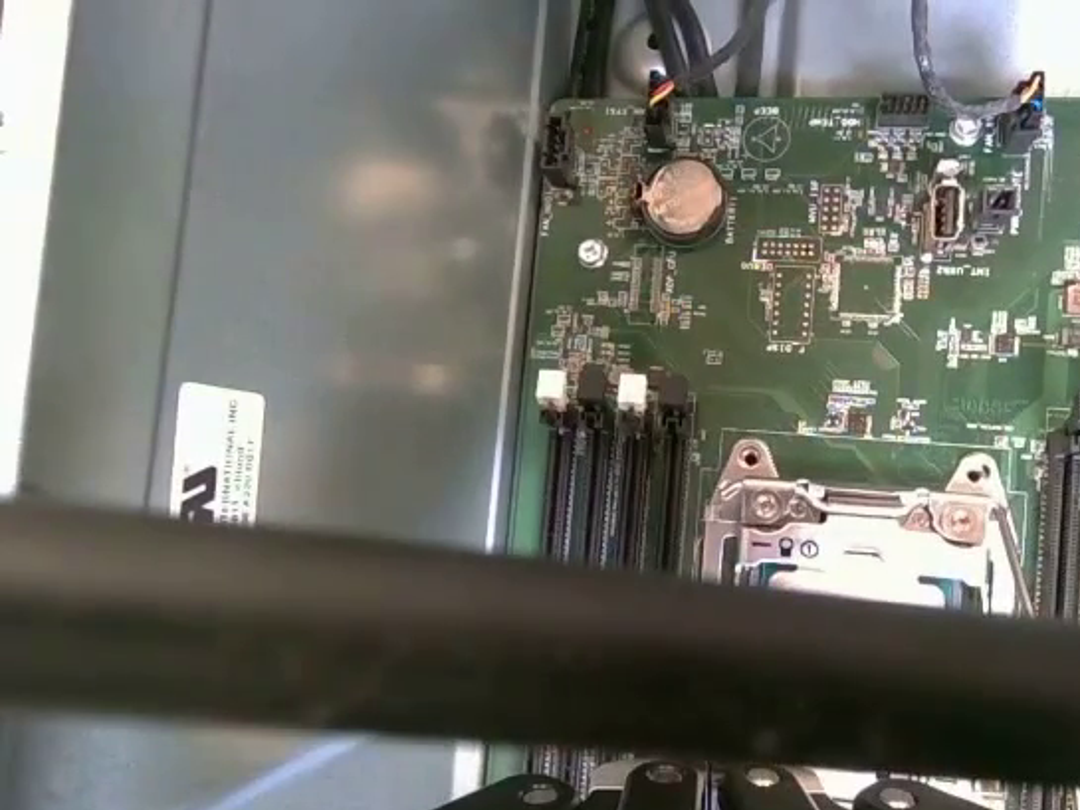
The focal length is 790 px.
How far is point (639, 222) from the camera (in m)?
0.21
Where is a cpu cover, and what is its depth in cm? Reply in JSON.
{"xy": [855, 521], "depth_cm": 18.9}
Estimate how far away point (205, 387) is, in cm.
9.8
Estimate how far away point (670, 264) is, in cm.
20.7
